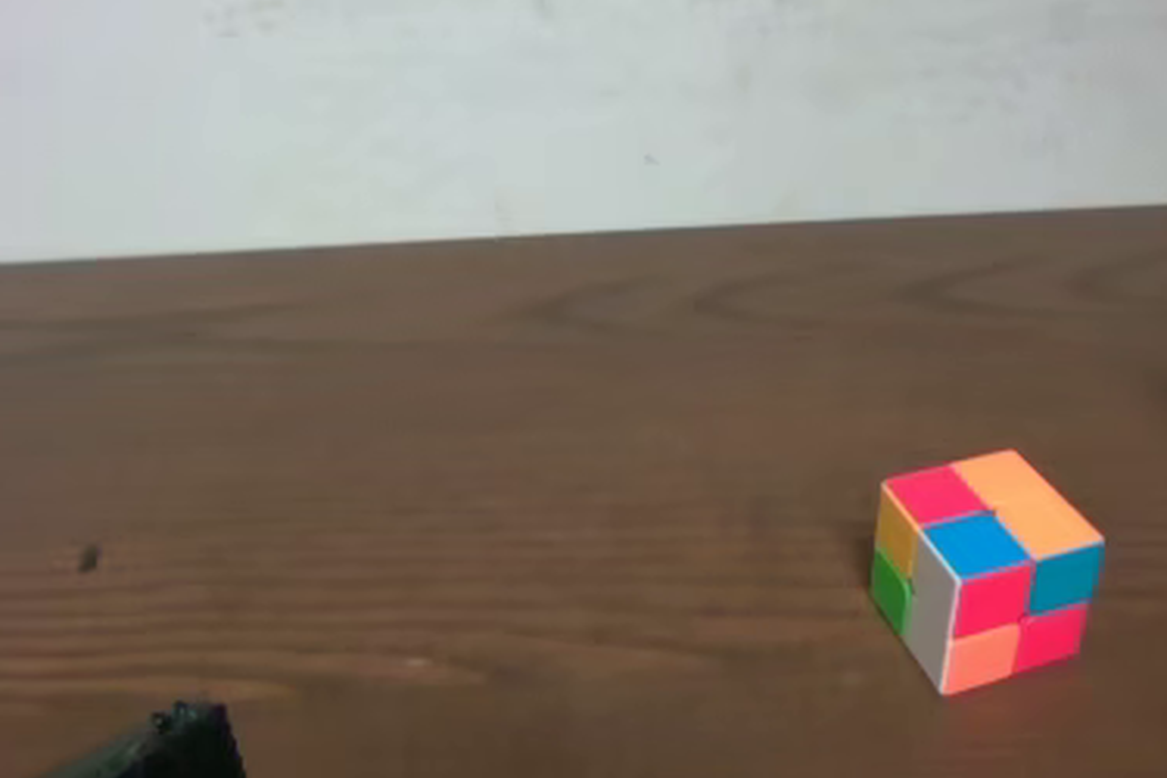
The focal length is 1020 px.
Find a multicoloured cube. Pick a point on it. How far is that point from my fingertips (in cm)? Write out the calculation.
Where the fingertips would meet: at (692, 758), depth ~ 9.5 cm
Multicoloured cube: at (988, 549), depth ~ 29.3 cm
Ahead = object depth - fingertip depth = 29.3 - 9.5 = 19.8 cm
Right of the fingertips ~ 8.3 cm
Down from the fingertips ~ 0.9 cm
Straight-line distance = sqrt(ahead**2 + right**2 + down**2) = sqrt(19.8**2 + 8.3**2 + 0.9**2) = 21.5 cm
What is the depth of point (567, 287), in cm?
55.4
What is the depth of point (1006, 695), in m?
0.31
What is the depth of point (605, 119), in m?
0.57
